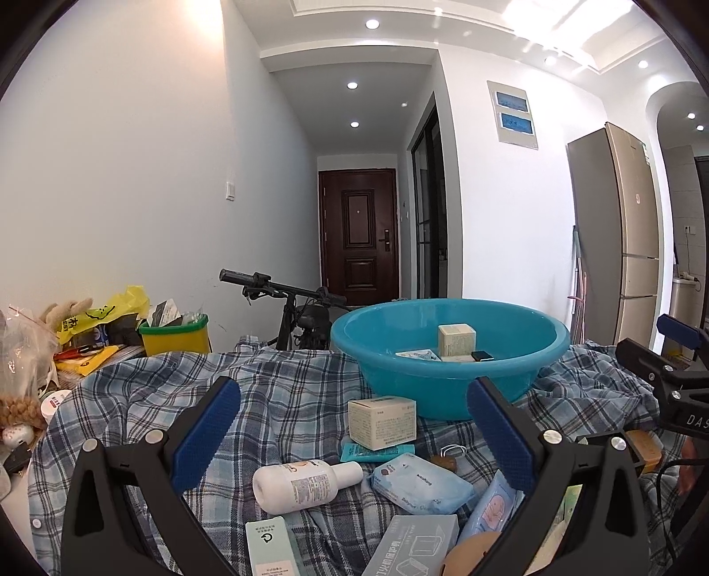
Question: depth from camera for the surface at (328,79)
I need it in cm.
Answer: ~177.4 cm.

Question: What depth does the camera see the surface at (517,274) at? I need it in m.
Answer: ~1.506 m.

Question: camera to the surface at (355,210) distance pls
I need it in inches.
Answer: ~161.7 in.

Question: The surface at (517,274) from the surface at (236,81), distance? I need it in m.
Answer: ~2.061 m.

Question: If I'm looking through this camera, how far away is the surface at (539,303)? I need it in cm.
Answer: ~153.2 cm.

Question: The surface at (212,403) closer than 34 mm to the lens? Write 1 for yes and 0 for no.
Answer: 0

